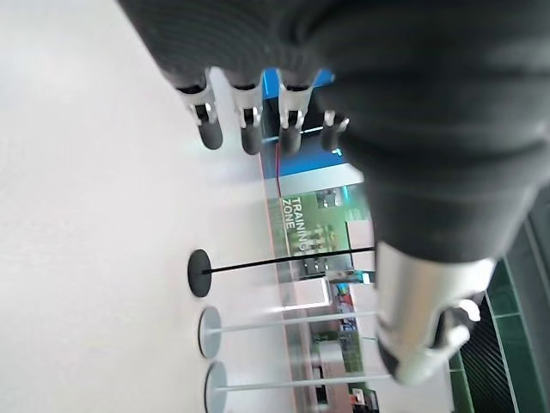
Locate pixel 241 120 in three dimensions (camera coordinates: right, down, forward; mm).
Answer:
(-28, -74, 195)

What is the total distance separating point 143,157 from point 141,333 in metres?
0.675

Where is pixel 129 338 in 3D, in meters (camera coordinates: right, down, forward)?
(-0.477, 0.370, 0.855)

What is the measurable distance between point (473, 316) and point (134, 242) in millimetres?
1040

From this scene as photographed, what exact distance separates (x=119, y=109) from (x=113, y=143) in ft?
0.524

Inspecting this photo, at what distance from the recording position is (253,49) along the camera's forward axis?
0.093 meters

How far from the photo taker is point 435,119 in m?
0.066

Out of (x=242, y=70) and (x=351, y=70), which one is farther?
(x=242, y=70)

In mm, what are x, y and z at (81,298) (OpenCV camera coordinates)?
(-525, 202, 714)

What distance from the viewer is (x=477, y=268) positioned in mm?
88

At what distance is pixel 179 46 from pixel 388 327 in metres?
0.138

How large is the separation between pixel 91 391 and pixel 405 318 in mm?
884

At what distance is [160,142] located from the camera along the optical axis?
1.259m

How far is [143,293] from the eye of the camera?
0.963 metres

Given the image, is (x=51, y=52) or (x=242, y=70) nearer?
(x=242, y=70)

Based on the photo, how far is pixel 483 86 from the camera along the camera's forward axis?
6.1 cm

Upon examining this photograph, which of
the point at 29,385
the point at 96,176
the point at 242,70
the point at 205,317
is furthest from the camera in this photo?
the point at 205,317

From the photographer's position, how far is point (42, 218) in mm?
654

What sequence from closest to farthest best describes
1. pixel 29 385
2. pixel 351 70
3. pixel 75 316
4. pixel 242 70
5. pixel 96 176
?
pixel 351 70 → pixel 242 70 → pixel 29 385 → pixel 75 316 → pixel 96 176

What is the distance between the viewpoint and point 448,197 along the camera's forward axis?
0.245 ft

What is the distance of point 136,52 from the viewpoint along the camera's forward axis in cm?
118.4

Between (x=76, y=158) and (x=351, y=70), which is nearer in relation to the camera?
(x=351, y=70)
